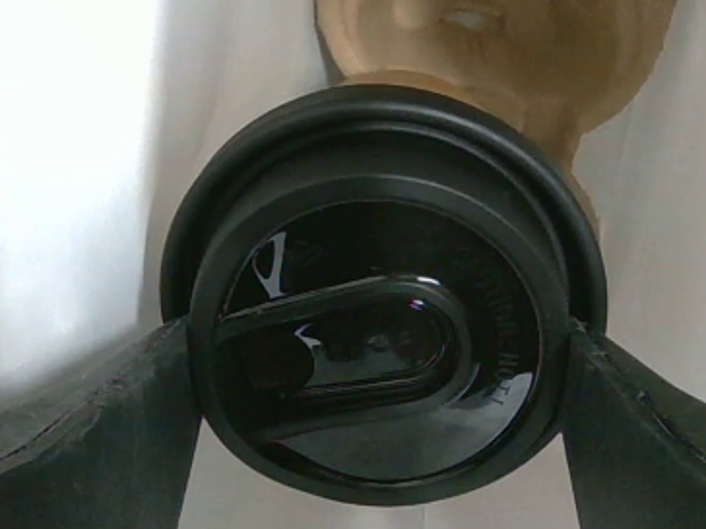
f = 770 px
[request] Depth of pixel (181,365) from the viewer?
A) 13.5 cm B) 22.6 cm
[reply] A
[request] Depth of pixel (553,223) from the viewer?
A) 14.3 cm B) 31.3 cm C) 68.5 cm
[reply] A
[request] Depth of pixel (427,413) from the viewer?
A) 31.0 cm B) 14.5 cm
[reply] B
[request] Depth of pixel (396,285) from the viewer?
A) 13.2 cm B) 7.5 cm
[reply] A
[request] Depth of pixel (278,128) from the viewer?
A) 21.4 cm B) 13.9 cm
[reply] B
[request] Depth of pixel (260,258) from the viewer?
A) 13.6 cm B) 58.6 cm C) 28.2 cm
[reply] A
